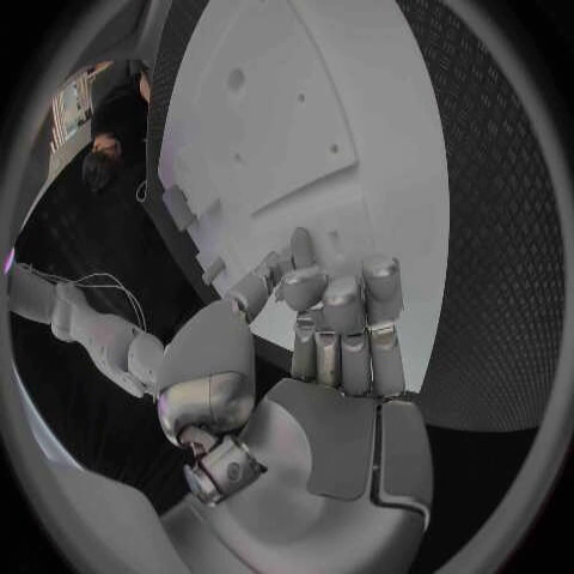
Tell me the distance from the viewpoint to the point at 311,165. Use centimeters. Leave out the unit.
8.8
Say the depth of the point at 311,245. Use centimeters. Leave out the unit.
12.1
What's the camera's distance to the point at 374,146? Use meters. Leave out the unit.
0.068
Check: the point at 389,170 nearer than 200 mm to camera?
Yep.
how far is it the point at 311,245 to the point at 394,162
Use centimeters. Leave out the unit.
7.3
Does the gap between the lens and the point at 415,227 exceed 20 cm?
Nope.
